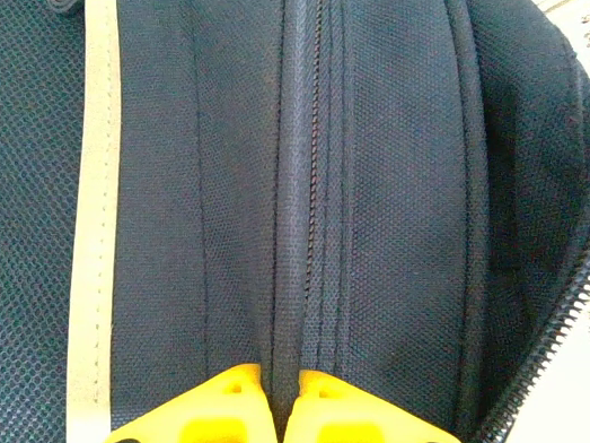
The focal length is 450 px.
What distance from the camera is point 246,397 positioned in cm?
7.5

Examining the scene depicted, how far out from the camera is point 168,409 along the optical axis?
0.071 meters

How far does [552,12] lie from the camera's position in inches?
25.40

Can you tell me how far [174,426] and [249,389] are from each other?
0.055 feet

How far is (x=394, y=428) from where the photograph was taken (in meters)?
0.067

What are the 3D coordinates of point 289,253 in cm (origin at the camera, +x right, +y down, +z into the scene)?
(-0.1, 0.6, 8.1)

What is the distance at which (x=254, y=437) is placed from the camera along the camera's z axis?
0.064 metres

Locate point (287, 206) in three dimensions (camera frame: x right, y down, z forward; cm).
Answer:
(-0.1, -0.3, 8.1)

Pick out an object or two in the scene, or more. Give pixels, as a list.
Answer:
- closed zipper (314, 182)

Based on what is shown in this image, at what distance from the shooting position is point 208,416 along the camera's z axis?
7.0cm

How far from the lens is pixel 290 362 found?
0.081 meters

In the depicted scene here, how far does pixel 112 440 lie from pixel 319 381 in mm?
37

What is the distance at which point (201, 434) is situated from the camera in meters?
0.069
